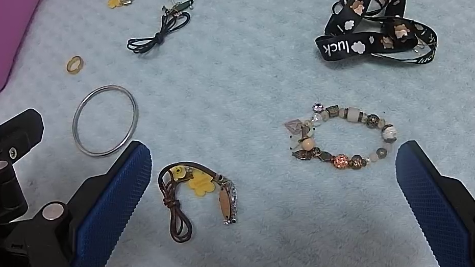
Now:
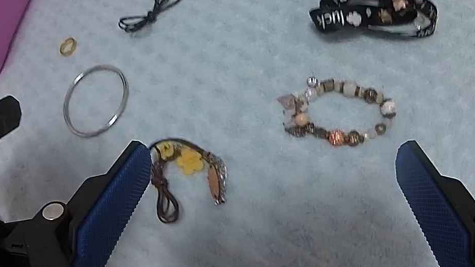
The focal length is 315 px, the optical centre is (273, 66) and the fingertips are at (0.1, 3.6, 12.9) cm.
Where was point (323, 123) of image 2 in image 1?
[327, 147]
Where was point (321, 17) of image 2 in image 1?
[327, 46]
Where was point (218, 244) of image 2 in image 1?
[228, 261]
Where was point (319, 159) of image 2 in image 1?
[324, 181]
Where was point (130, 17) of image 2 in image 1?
[139, 39]
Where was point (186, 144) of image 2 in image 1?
[198, 167]
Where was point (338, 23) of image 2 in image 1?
[343, 51]
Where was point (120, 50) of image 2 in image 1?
[128, 70]
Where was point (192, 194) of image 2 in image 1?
[203, 215]
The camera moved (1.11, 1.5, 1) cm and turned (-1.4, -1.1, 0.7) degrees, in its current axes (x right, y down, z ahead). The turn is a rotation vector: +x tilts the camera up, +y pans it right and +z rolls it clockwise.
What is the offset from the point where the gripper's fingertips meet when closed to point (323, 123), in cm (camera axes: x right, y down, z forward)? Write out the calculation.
Match in image 1: (327, 147)
Lens distortion: too large to triangulate
Depth by eye ~ 22.5 cm
Right of the camera = (x - centre x) * depth / focal length = (323 - 273) * 22.5 / 315 = 3.6 cm
Down from the camera = (y - centre y) * depth / focal length = (123 - 66) * 22.5 / 315 = 4.1 cm
From the fingertips = (right, down, depth) - fingertips = (3.6, 4.1, 22.5) - (0.1, 3.6, 12.9) = (3.5, 0.5, 9.6) cm
Between the fingers? no
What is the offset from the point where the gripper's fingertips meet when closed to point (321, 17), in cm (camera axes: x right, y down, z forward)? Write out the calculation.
Match in image 1: (327, 46)
Lens distortion: small
Without the rotation = (327, 46) rotated by (1.4, 1.1, -0.7) degrees = (333, 37)
Disparity in y = 37 - 17 = 20 px
Pixels from centre = 37 - 66 = -29 px
Depth = (focal length * move down - pixels from centre * move ahead) / disparity = (315 * 1.5 - (-29) * 1) / 20 = (472.5 - (-29)) / 20 = 501.5 / 20 = 25.1 cm
Right of the camera = (x - centre x) * depth / focal length = (321 - 273) * 25.1 / 315 = 3.8 cm
Down from the camera = (y - centre y) * depth / focal length = (17 - 66) * 25.1 / 315 = -3.9 cm
From the fingertips = (right, down, depth) - fingertips = (3.8, -3.9, 25.1) - (0.1, 3.6, 12.9) = (3.7, -7.5, 12.2) cm
Between the fingers? no
